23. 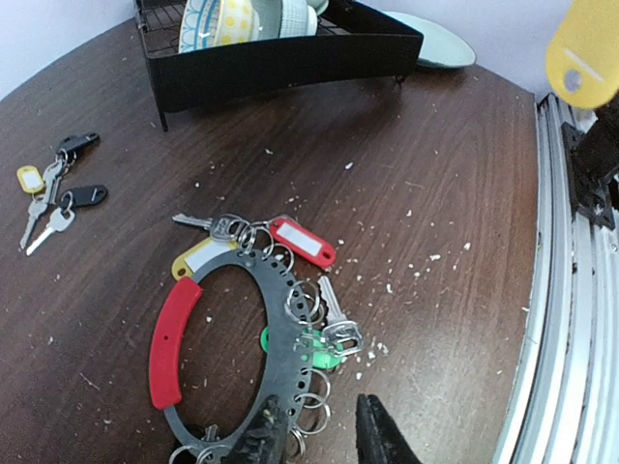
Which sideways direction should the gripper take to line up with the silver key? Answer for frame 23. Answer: Left
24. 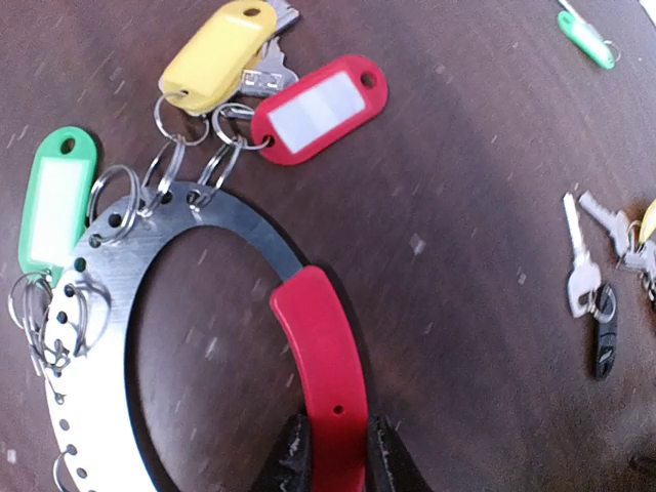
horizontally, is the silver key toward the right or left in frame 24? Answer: Right
